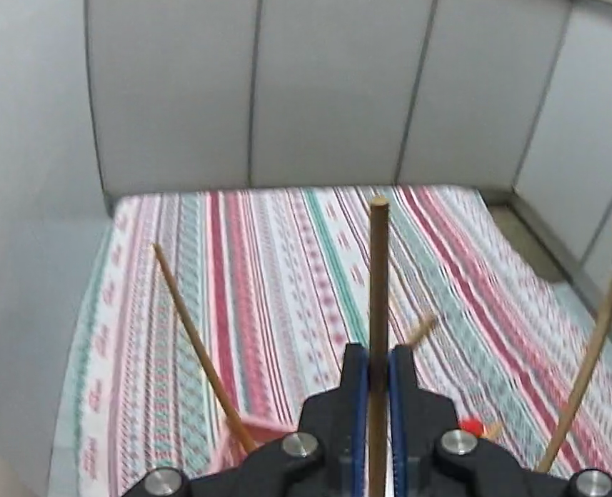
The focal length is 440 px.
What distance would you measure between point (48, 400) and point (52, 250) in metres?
0.27

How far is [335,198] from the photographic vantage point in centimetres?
67.0

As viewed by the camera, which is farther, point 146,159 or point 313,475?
point 146,159

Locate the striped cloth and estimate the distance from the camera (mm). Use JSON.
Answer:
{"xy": [283, 298], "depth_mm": 503}

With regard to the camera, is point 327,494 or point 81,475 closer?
point 327,494

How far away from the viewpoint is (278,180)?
3.652 ft

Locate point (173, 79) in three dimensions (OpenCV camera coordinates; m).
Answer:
(-0.306, -0.369, 0.896)

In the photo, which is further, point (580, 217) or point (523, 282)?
point (580, 217)

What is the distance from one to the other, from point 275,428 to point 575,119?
108.9 centimetres

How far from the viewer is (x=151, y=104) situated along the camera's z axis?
36.31 inches

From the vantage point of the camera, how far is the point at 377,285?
11.3 cm

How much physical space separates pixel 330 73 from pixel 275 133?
0.20m

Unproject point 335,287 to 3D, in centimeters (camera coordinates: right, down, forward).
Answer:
(3.5, 4.6, 52.3)

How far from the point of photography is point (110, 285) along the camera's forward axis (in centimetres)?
49.4

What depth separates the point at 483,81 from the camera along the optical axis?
1.02 meters

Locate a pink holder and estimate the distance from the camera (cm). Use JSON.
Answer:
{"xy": [254, 430], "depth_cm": 27.0}

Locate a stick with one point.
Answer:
(201, 348)

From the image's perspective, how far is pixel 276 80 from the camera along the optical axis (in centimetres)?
94.5

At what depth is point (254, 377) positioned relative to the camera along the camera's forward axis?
41.7 centimetres

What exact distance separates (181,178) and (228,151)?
0.451 feet
